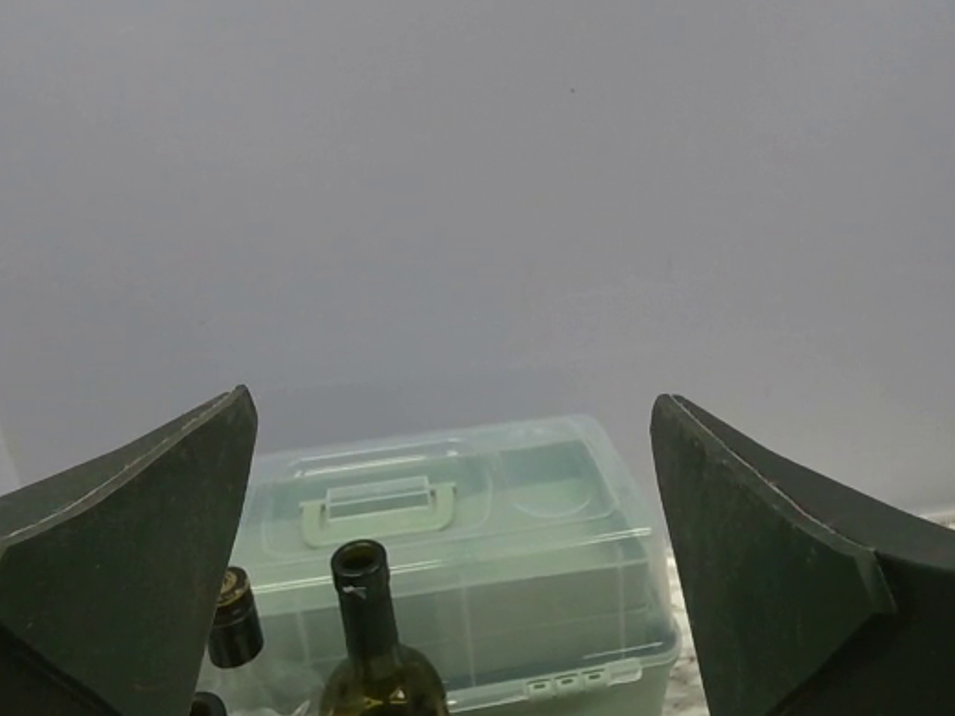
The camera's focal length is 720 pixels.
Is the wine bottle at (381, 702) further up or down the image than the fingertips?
down
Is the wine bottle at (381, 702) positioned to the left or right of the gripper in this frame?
left
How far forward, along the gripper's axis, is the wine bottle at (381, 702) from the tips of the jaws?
0.009 meters
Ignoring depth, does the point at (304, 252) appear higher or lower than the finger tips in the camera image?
higher
